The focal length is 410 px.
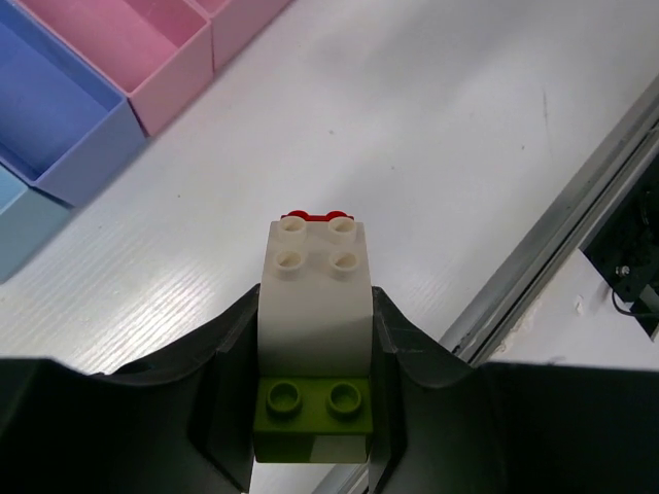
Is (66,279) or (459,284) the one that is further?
(459,284)

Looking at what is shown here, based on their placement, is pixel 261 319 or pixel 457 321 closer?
pixel 261 319

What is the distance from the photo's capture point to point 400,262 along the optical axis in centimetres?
35.1

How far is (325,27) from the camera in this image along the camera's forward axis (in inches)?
13.96

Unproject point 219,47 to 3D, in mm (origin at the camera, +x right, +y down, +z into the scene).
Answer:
(-80, -149, 295)

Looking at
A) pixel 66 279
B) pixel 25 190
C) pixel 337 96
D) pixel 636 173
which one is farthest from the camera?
pixel 636 173

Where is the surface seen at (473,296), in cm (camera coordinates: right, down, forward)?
(13.0, 4.2, 36.5)

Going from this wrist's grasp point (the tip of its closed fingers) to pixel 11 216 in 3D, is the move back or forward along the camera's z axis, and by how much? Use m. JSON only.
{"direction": "forward", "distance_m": 0.078}

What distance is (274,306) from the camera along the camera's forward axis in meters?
0.112

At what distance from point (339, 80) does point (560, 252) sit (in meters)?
0.266

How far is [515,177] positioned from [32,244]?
40.5 cm

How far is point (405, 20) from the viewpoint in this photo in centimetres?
37.5

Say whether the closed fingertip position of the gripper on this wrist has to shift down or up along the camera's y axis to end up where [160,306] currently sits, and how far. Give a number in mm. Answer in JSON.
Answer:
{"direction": "down", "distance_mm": 25}

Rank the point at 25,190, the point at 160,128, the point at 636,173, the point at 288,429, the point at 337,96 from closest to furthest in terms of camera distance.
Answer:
the point at 288,429
the point at 25,190
the point at 160,128
the point at 337,96
the point at 636,173

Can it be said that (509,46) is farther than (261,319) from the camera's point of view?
Yes

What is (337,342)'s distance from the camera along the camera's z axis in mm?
111

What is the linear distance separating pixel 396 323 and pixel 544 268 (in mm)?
338

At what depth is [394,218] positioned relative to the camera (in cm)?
35.3

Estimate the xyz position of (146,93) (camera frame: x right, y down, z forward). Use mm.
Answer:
(-114, -99, 251)

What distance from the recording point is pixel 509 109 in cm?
39.5

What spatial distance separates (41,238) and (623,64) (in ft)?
1.905

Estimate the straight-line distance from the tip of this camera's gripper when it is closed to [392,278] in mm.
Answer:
207

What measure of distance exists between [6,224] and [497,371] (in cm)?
28.0

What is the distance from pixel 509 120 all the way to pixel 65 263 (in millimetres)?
404

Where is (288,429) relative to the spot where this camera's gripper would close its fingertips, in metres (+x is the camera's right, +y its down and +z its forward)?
(-0.004, 0.029, -0.047)

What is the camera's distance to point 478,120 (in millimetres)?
384

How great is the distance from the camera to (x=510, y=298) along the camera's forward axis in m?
0.374
